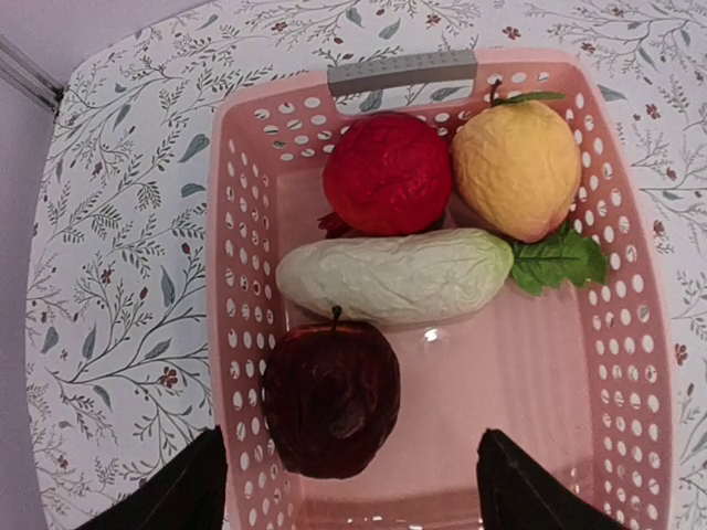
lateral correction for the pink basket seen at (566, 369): right
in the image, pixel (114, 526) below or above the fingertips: below
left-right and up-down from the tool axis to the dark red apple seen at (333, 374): left by 0.008 metres, then down by 0.029 metres
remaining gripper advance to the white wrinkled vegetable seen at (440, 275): 0.099 metres
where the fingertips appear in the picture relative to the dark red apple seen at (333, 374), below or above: below
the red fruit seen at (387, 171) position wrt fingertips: right by 0.018 metres, then up by 0.048 metres, then forward by 0.124 metres
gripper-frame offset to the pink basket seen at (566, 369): right by 0.134 metres, then down by 0.061 metres, then forward by 0.092 metres
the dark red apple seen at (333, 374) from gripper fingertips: 0.069 metres
